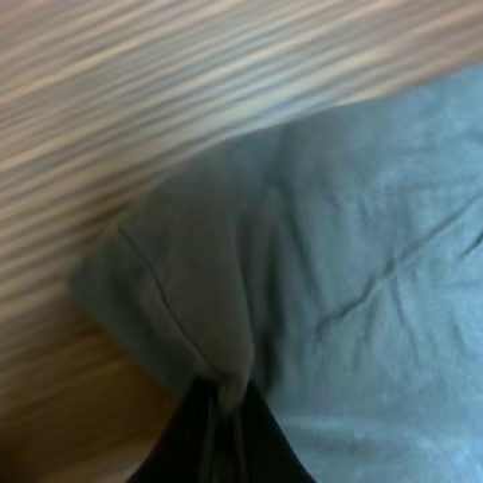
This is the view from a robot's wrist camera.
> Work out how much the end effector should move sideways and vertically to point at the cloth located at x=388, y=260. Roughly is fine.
right: 0.04 metres / up: 0.03 metres
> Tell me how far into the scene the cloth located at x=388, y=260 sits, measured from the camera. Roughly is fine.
about 0.10 metres
